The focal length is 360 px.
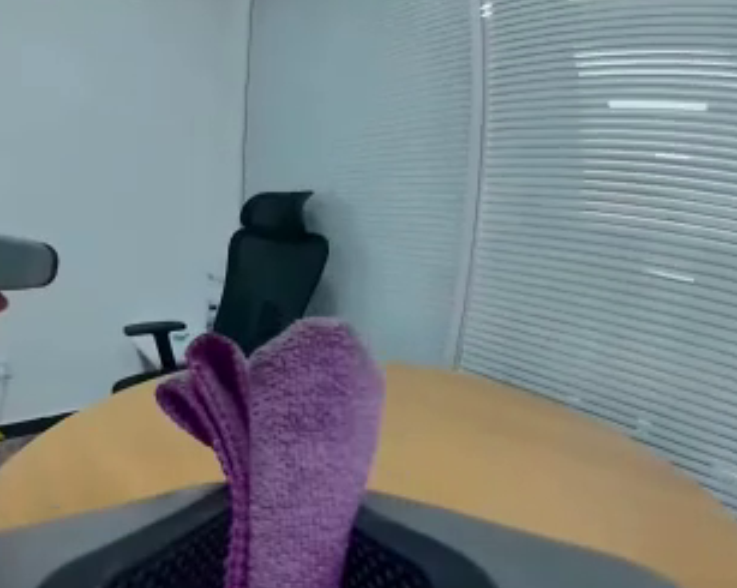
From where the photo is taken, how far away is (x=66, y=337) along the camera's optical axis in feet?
4.415

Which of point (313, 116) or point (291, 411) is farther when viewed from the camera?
point (313, 116)

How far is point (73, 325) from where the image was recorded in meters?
1.363

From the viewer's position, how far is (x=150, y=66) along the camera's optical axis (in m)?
1.358

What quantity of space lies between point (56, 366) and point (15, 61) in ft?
4.748

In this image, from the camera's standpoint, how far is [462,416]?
2.157 feet

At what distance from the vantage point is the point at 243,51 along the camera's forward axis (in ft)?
5.121

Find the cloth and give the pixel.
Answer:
(286, 529)

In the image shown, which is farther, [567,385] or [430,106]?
[430,106]

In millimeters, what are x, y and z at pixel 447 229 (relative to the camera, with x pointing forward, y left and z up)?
(1051, -229, 185)

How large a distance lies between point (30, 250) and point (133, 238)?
5.480ft

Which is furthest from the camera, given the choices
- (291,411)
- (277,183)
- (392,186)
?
(277,183)

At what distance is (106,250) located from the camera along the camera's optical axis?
1415mm

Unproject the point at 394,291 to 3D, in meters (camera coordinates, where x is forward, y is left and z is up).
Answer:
(1.197, -0.087, 0.008)

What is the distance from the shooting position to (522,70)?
2.768 ft

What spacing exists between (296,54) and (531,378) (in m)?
1.469

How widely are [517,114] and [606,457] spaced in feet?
2.574

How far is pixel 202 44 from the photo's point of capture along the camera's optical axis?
1.508 meters
